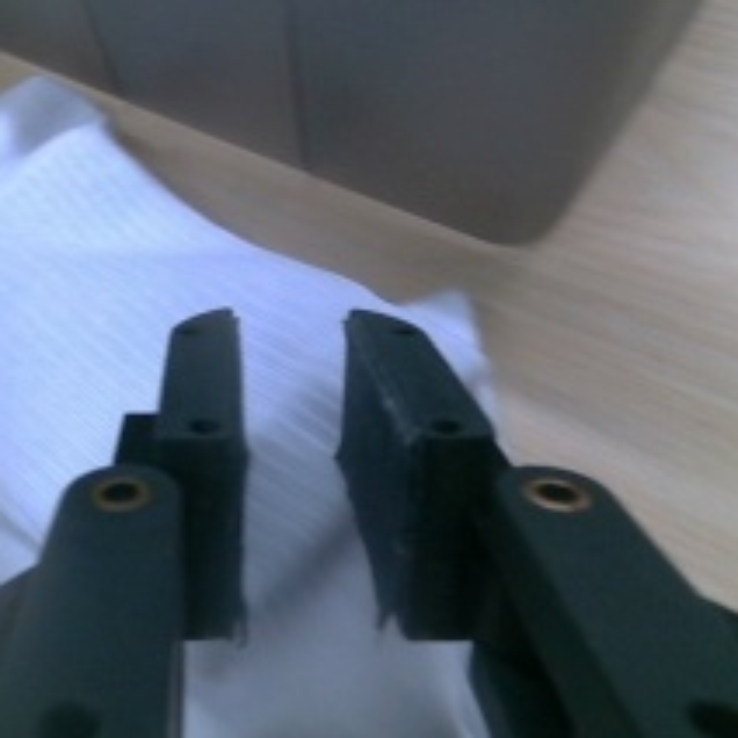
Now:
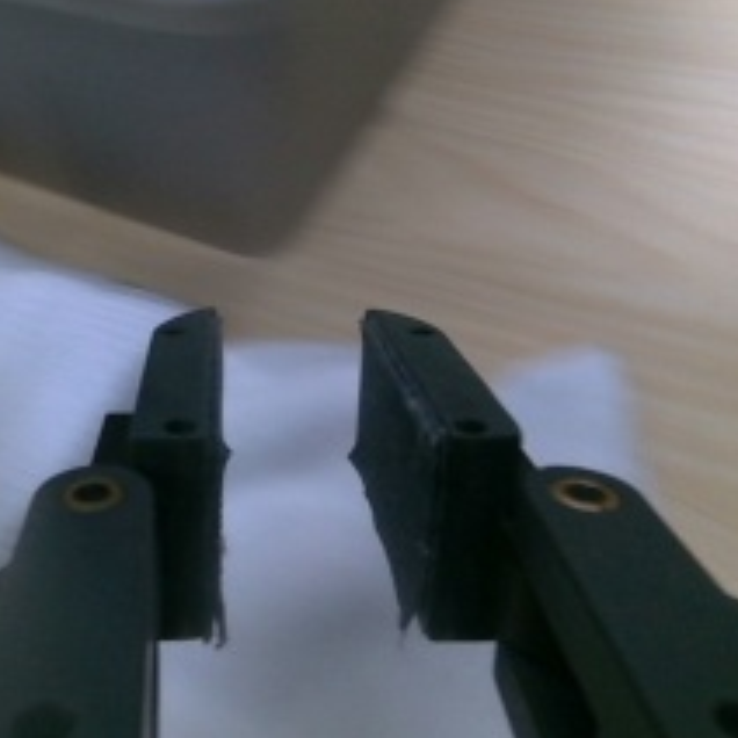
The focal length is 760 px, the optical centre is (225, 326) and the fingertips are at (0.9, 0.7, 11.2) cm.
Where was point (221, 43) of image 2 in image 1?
out of view
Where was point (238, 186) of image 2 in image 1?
[514, 159]
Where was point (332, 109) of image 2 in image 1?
[628, 76]
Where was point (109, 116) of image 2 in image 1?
[371, 65]
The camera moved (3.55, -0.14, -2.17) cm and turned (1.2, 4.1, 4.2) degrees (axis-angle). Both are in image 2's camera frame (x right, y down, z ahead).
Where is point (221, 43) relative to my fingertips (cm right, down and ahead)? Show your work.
Same point in image 1: out of view, so can't triangulate
Estimated depth: about 12.9 cm
Right of the camera = (x - centre x) * depth / focal length = (221 - 225) * 12.9 / 760 = -0.1 cm
Down from the camera = (y - centre y) * depth / focal length = (43 - 326) * 12.9 / 760 = -4.8 cm
From the fingertips = (right, down, depth) - fingertips = (-0.1, -4.8, 12.9) - (0.9, 0.7, 11.2) = (-1.0, -5.5, 1.7) cm
Would closing now pinch that exact spot? no
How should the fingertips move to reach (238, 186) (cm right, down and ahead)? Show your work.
Same point in image 1: (514, 159)
Lens distortion: small
With the camera's turn undone = (514, 159) rotated by (-1.2, -4.1, -4.2) degrees = (440, 161)
Disparity in x = 440 - 238 = 202 px
Pixels from centre = 440 - 225 = 215 px
Depth = (focal length * move right - pixels from centre * move ahead) / disparity = (760 * 3.55 - 215 * (-2.17)) / 202 = (2698 - (-466.55)) / 202 = 3164.55 / 202 = 15.7 cm
Right of the camera = (x - centre x) * depth / focal length = (238 - 225) * 15.7 / 760 = 0.3 cm
Down from the camera = (y - centre y) * depth / focal length = (186 - 326) * 15.7 / 760 = -2.9 cm
From the fingertips = (right, down, depth) - fingertips = (0.3, -2.9, 15.7) - (0.9, 0.7, 11.2) = (-0.6, -3.6, 4.5) cm
Would closing now pinch that exact spot? no
